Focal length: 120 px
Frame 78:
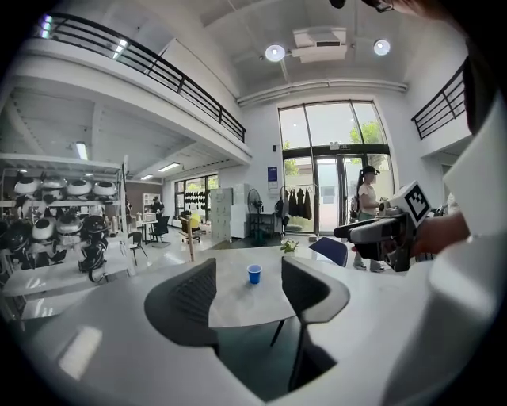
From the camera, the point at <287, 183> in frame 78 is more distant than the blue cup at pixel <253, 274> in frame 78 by 316 centimeters.
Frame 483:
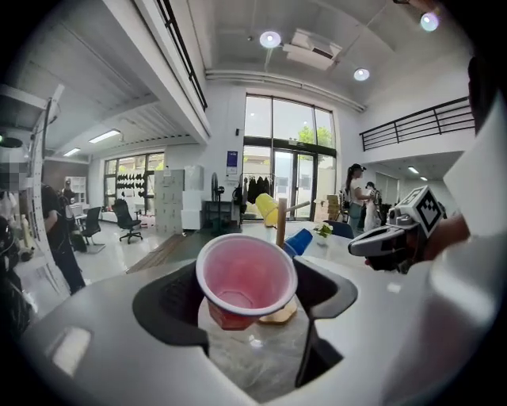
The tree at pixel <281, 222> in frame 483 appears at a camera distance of 28 centimeters.
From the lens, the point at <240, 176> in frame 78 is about 410 centimeters away.
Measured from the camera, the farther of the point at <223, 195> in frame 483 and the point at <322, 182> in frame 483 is the point at <322, 182> in frame 483.
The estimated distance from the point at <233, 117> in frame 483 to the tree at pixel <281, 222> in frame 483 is 399 centimeters.
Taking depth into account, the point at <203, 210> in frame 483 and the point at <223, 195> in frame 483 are 76 centimeters apart.
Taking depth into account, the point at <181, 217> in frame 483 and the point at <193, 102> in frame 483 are 260 centimeters apart.
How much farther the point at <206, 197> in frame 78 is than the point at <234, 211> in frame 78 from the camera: 150 centimeters.
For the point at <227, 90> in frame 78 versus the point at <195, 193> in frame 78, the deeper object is the point at <195, 193> in frame 78.
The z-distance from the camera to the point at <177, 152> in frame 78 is 265 centimeters.
